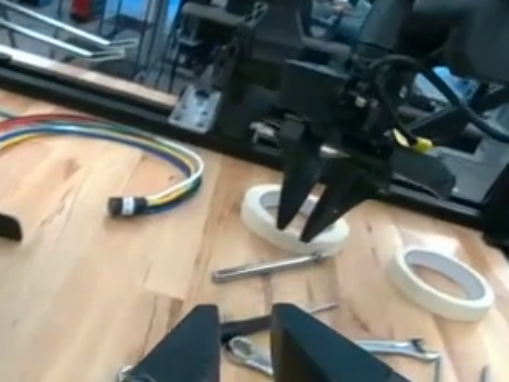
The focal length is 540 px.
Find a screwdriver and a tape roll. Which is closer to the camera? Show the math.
Screwdriver: pixel (236, 329), depth ≈ 38.6 cm
Tape roll: pixel (465, 308), depth ≈ 48.6 cm
Depths: 38.6 < 48.6
Answer: screwdriver
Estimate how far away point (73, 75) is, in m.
0.76
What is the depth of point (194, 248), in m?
0.48
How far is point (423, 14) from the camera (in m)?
0.37
